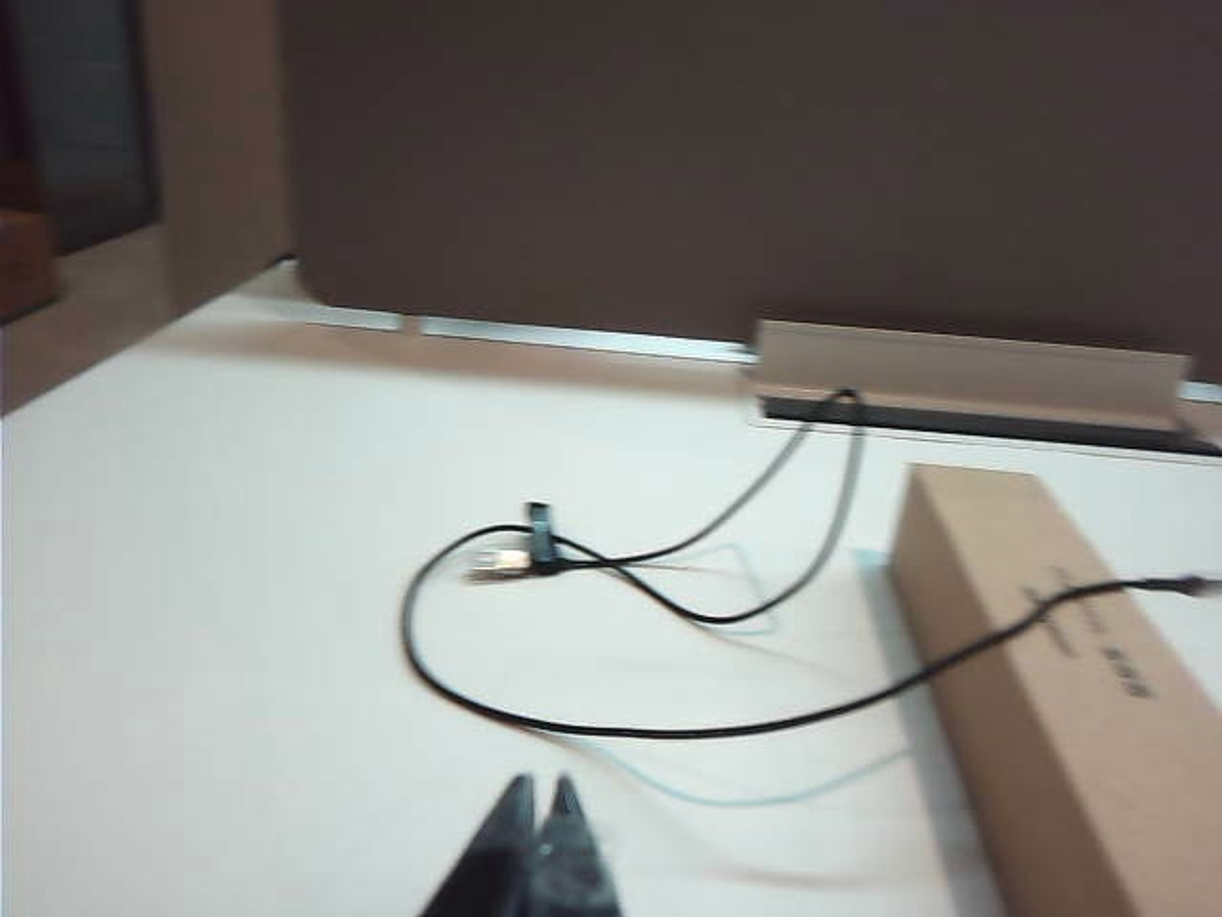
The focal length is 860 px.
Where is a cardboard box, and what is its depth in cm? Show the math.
Location: (27, 266)
Endpoints: (27, 213), (27, 310)
Size in the image = 310 - 213 = 97 px
Actual size: about 27.8 cm
Depth = focal length * actual size / size in the image = 860 * 27.8 / 97 = 246.5 cm
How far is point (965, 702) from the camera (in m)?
0.35
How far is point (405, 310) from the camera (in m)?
0.79
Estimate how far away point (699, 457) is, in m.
0.61
